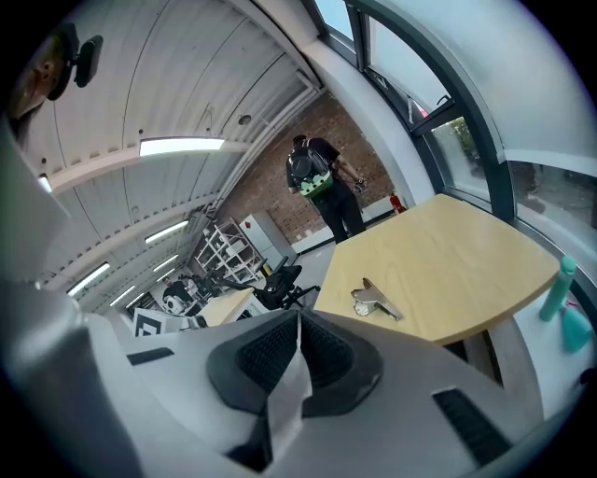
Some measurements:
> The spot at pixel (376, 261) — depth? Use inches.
Depth: 18.1 inches.
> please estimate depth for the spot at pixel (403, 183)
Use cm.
Maybe 143.0 centimetres.
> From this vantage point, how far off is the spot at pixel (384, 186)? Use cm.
Maybe 231.0 centimetres.
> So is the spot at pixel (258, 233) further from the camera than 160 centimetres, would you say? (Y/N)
Y
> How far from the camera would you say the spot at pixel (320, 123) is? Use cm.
It's about 226.1 centimetres away.
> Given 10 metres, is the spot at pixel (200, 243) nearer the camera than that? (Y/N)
Y
